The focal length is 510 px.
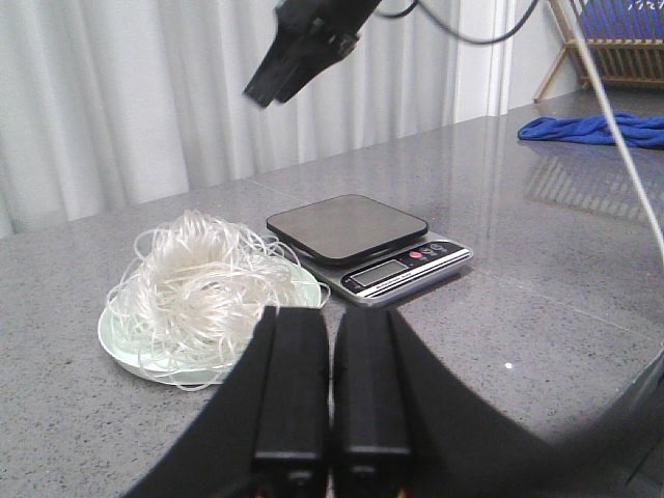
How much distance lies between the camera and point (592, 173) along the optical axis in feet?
2.564

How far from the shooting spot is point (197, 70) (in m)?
0.791

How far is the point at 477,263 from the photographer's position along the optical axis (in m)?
0.524

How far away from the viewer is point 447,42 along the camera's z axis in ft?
3.608

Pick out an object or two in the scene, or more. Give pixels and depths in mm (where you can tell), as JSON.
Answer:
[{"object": "scale", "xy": [353, 227]}, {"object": "blue cloth", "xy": [590, 129], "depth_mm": 962}, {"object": "wooden rack", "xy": [612, 43], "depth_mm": 1346}, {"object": "vermicelli", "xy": [198, 279], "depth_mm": 378}]

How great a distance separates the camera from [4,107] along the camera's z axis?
0.644m

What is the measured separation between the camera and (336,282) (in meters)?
0.451

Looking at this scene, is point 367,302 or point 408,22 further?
point 408,22

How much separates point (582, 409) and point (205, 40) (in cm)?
69.8

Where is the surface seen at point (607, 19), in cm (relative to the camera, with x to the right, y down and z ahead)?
(71.3, -53.7, 133.2)

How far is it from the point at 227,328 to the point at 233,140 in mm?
528

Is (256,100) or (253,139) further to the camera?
(253,139)

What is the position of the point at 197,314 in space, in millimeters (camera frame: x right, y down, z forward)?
(-97, 64, 365)

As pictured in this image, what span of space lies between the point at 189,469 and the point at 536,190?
0.733 meters

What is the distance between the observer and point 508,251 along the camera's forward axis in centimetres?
54.7

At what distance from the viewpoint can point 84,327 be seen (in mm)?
448

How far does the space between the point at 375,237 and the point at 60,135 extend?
0.443m

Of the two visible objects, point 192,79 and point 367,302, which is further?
point 192,79
